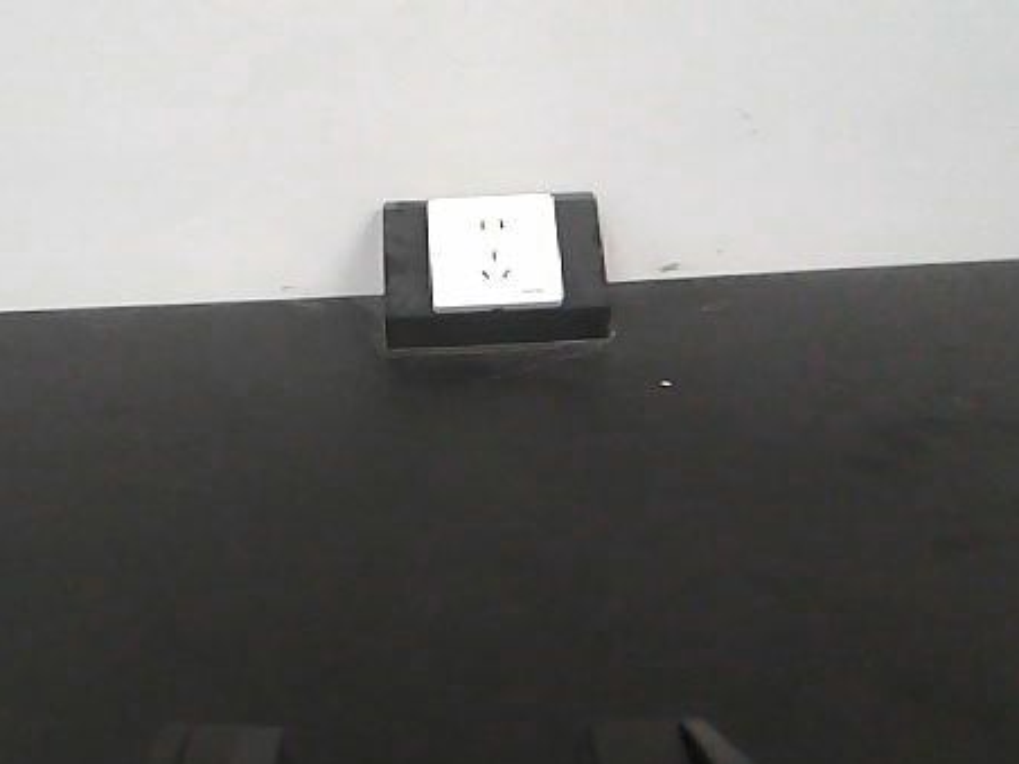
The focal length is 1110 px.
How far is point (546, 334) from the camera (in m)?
0.734
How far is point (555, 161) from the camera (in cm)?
76.2
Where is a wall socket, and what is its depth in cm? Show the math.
Position in the image: (497, 258)
Endpoints: (428, 256), (557, 249)
Size in the image = √((557 − 428)² + (256 − 249)²) = 129 px
True size ≈ 8.6 cm
Depth = focal length × true size ÷ size in the image = 1110 × 8.6 ÷ 129 = 74.0 cm
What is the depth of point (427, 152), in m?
0.756
